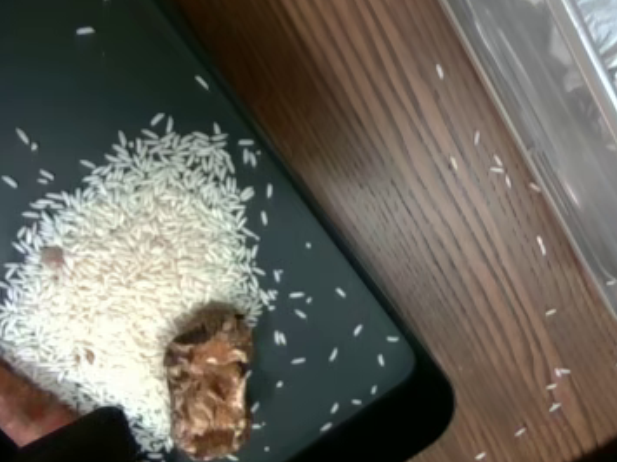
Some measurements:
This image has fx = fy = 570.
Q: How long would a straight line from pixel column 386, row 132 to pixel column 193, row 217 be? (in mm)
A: approx 92 mm
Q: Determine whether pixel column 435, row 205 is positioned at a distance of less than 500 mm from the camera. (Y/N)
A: Y
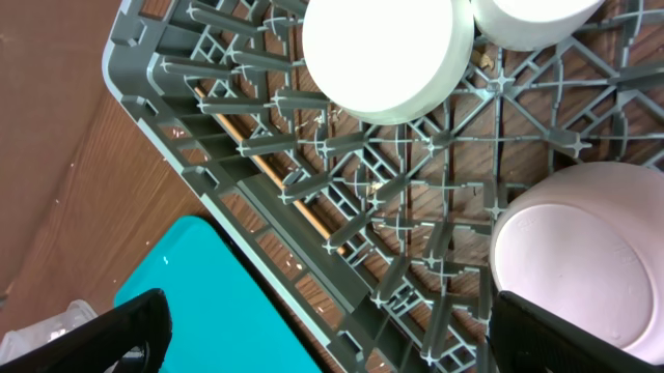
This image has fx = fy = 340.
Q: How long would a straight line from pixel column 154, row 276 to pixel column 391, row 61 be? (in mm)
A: approx 472 mm
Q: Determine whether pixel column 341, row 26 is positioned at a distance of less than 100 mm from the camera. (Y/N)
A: N
